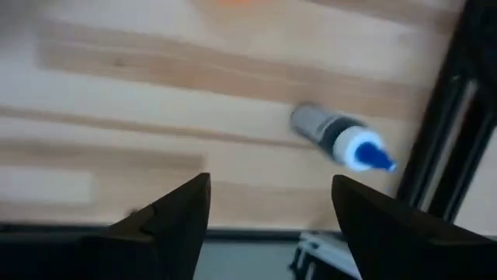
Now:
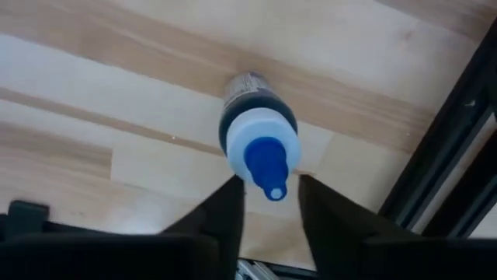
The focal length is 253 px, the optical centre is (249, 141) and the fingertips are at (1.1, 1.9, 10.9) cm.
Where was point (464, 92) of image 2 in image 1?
[449, 70]
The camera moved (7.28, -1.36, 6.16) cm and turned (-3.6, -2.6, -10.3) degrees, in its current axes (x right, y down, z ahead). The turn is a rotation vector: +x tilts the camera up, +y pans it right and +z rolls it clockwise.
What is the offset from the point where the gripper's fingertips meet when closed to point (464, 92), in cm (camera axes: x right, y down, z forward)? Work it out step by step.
Match in image 1: (449, 70)
Lens distortion: small, but the shift is too small to rely on once the turn is undone
Estimated depth ≈ 18.4 cm
Right of the camera ≈ 15.9 cm
Down from the camera ≈ -3.6 cm
From the fingertips = (right, down, depth) - fingertips = (15.9, -3.6, 18.4) - (1.1, 1.9, 10.9) = (14.8, -5.5, 7.5) cm
Between the fingers? no
